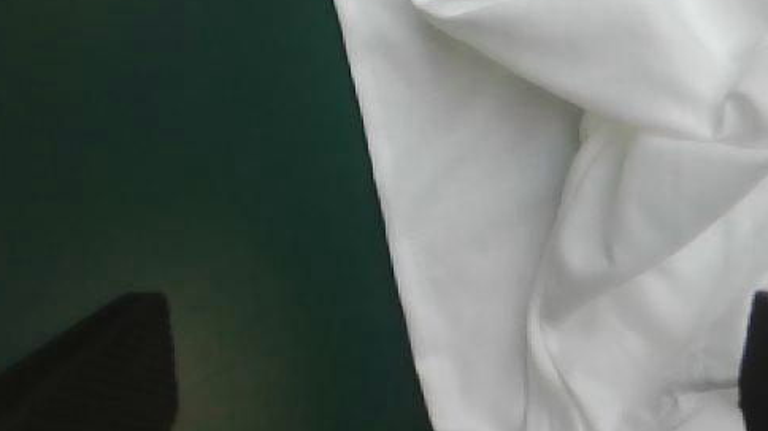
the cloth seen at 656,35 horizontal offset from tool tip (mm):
59 right
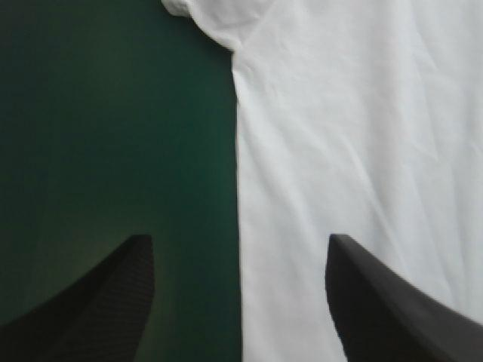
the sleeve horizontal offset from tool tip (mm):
7 left
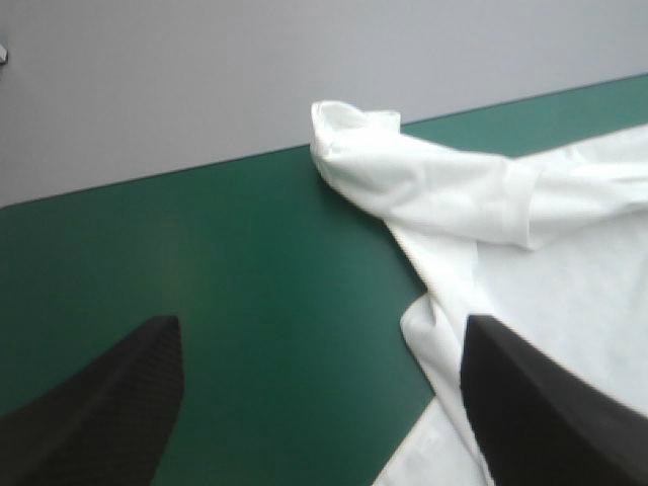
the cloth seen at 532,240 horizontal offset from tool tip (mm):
177 right
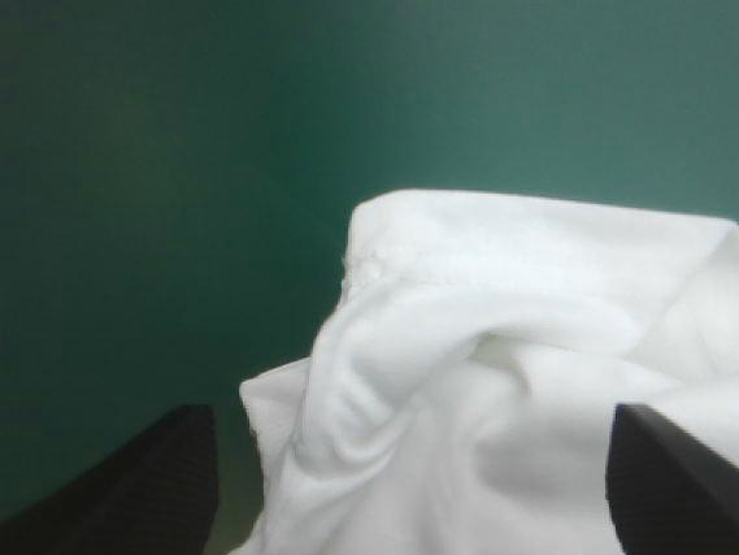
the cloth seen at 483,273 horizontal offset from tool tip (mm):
19 right
